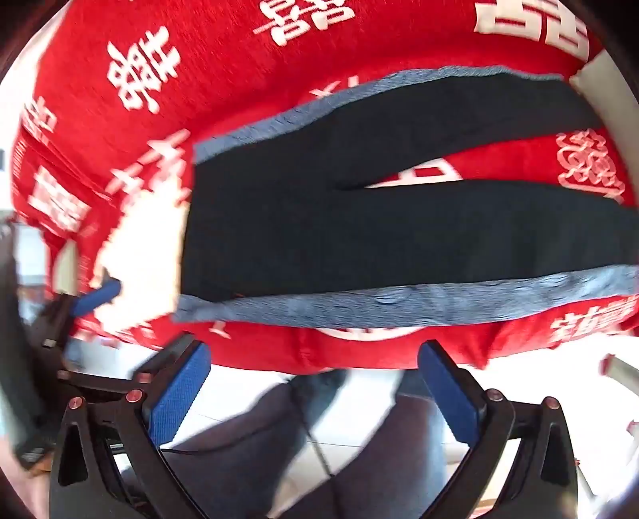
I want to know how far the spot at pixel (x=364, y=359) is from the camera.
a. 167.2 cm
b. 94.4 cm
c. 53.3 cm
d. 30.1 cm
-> d.
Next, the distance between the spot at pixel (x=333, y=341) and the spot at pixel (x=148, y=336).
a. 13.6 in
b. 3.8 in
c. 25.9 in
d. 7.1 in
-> a.
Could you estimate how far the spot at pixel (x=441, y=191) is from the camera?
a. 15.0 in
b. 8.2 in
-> b.
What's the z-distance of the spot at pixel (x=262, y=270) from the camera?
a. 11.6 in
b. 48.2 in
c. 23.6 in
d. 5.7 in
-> a.
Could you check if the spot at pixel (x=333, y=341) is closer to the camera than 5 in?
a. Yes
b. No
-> b.
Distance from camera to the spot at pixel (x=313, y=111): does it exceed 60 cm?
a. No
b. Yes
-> a.
